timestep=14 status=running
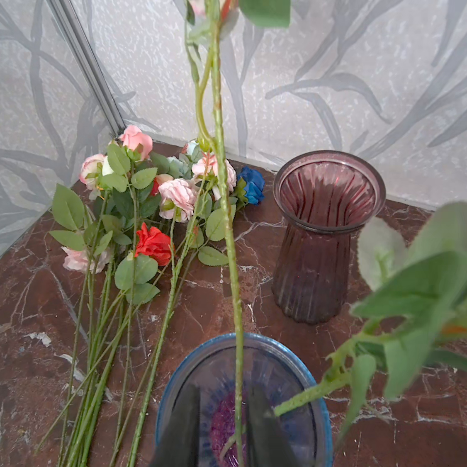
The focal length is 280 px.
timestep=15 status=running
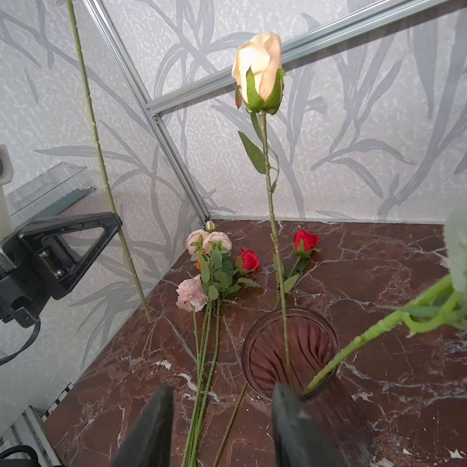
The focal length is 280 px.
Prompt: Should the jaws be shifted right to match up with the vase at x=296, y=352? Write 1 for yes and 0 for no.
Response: 1

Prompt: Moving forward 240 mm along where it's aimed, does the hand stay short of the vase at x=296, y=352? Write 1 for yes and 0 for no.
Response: 0

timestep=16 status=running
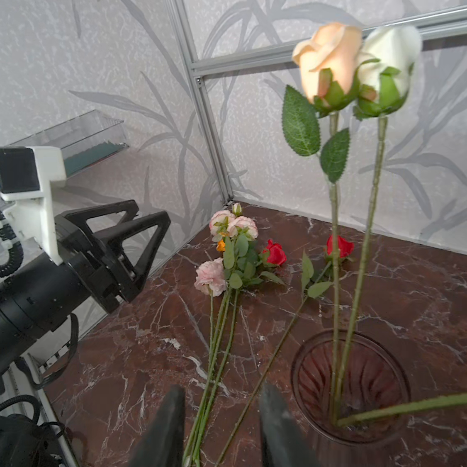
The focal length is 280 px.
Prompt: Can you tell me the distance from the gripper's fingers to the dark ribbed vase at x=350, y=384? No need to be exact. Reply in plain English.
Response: About 255 mm from the dark ribbed vase at x=350, y=384.

